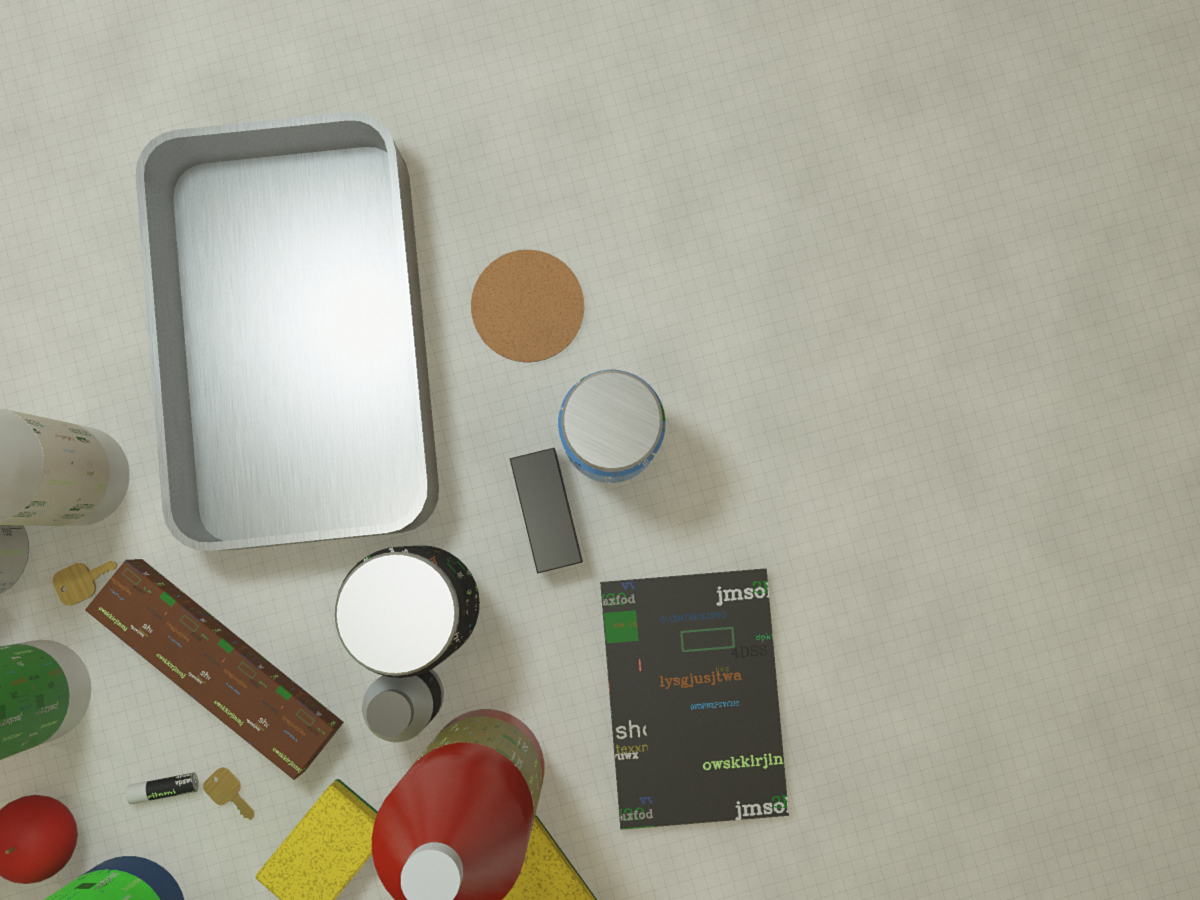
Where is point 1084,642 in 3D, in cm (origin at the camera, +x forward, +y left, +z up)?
(96.4, -36.5, -14.5)

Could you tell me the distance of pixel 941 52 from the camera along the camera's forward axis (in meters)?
0.995

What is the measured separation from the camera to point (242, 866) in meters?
0.954

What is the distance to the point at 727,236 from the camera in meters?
0.985

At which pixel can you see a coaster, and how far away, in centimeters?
(527, 305), 97.8 centimeters

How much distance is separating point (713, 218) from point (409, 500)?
317 millimetres

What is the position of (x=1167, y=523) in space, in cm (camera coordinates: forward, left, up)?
(97.0, -43.0, -5.6)

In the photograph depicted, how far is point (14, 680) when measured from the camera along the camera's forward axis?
85.0 cm

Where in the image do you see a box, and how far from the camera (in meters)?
[214,666], 0.929 meters

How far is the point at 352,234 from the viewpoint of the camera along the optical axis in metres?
0.983

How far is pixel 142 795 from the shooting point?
944mm

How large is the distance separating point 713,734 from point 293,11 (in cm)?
64.2

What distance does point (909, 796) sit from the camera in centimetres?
95.7

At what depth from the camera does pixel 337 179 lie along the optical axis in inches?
38.80

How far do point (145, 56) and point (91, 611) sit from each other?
16.86 inches

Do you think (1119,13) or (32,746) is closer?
(32,746)

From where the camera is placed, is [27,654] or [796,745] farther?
[796,745]

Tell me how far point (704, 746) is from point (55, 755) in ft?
1.593
